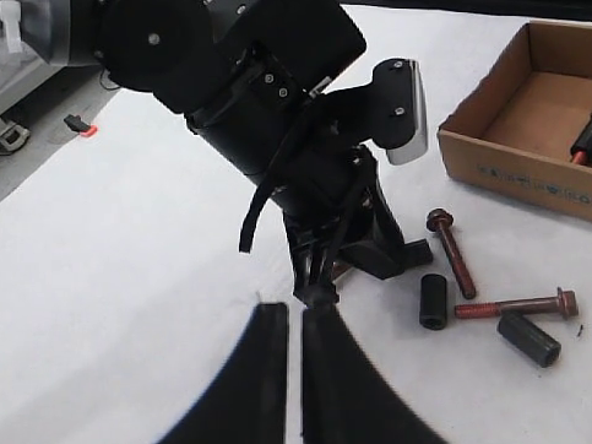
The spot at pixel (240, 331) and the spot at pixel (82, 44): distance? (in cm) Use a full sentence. The straight-line distance between the spot at pixel (240, 331) and the spot at pixel (82, 44) is 24.3 centimeters.
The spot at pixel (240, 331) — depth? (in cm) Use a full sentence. The spot at pixel (240, 331) sits 46.0 centimeters from the camera.
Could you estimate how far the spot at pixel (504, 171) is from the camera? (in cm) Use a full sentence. From the viewpoint of this photo, the spot at pixel (504, 171) is 43.3 centimeters away.
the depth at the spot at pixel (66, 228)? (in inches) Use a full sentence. The z-distance from the camera to the spot at pixel (66, 228) is 24.6 inches.
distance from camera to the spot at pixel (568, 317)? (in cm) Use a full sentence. Relative to the camera, the spot at pixel (568, 317) sits at a depth of 37.0 centimeters.
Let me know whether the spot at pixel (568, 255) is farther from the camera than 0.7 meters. no
